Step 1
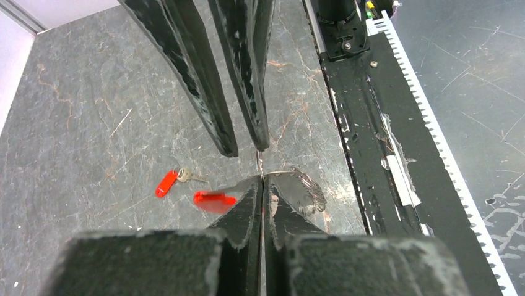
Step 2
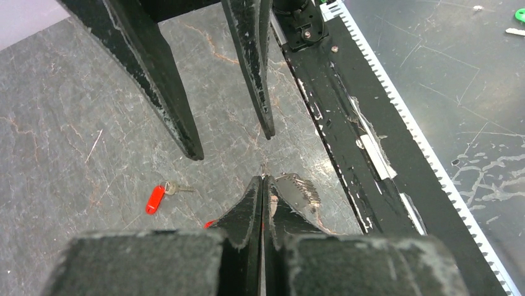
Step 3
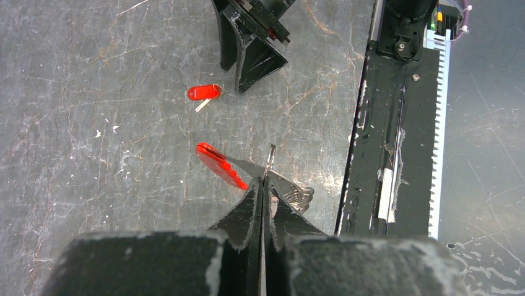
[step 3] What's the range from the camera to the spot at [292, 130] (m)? Measured from the camera, the spot at [292, 130] is 0.384 m away.
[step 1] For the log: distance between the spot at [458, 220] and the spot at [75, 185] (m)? Measured in 3D, the distance from the spot at [458, 220] to the spot at [75, 185] is 0.598 m.
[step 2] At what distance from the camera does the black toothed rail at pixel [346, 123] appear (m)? The black toothed rail at pixel [346, 123] lies at roughly 0.404 m from the camera.
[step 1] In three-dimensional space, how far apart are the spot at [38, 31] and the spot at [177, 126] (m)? The segment joining the spot at [38, 31] and the spot at [177, 126] has a length of 0.613 m.
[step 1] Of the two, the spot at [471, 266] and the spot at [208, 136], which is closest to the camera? Between the spot at [471, 266] and the spot at [208, 136], the one more in the foreground is the spot at [471, 266].
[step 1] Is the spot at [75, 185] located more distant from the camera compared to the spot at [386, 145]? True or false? true
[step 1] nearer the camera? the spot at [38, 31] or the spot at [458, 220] When the spot at [38, 31] and the spot at [458, 220] are compared by distance to the camera, the closer is the spot at [458, 220].
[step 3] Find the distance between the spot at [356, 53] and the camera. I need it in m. Along the camera's viewing axis, the spot at [356, 53] is 0.426 m out.
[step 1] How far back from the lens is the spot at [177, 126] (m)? Along the camera's viewing axis, the spot at [177, 126] is 0.476 m out.
